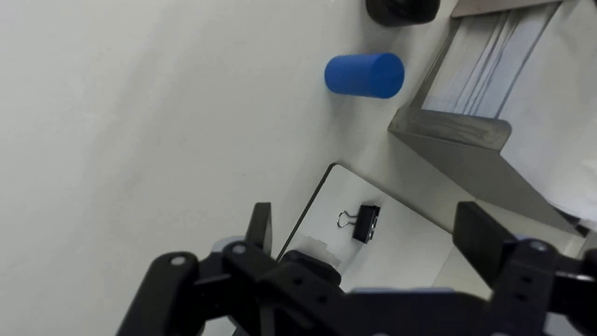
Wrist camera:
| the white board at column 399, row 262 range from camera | 14.7in. |
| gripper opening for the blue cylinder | 1.1in. |
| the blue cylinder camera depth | 9.2in. |
